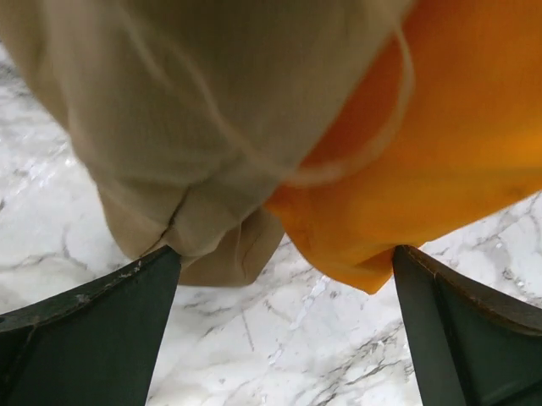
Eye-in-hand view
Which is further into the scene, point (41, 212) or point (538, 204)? Point (538, 204).
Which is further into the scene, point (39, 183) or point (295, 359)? Point (295, 359).
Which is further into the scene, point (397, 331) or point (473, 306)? Point (397, 331).
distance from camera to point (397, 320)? 273 millimeters.
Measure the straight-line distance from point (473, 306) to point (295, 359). 197 millimeters.
